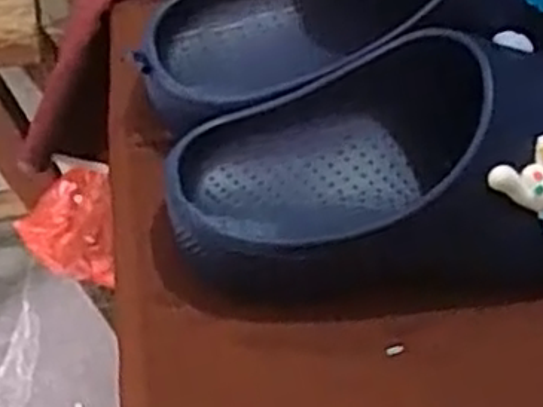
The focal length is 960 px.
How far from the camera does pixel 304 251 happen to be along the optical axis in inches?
16.11

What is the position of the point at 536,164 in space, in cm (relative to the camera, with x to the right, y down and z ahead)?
(11.3, -1.7, 40.6)

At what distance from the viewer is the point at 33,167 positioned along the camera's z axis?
24.87 inches

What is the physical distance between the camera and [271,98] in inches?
17.97

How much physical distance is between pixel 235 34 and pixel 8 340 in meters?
0.746

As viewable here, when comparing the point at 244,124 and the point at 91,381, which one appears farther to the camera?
the point at 91,381

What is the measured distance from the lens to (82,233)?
834 mm

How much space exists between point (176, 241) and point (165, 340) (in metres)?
0.045

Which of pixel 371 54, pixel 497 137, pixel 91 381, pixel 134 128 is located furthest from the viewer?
pixel 91 381

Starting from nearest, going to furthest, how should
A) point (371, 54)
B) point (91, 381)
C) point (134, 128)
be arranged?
point (371, 54) → point (134, 128) → point (91, 381)

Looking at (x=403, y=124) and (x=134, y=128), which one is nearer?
(x=403, y=124)

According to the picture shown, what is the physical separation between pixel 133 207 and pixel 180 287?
0.167 ft

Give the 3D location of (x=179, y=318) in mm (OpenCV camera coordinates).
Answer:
(-42, 53, 441)

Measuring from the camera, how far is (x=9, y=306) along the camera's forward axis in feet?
3.873

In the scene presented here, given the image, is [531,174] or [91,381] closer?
[531,174]

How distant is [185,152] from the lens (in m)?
0.444

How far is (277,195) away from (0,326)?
0.796 meters

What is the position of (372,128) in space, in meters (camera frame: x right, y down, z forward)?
(0.049, -0.036, 0.461)

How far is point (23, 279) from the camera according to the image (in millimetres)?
1202

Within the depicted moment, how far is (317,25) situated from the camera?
0.519m

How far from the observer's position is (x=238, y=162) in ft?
1.489

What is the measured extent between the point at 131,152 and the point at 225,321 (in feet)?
0.360

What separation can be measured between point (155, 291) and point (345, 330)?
0.292ft
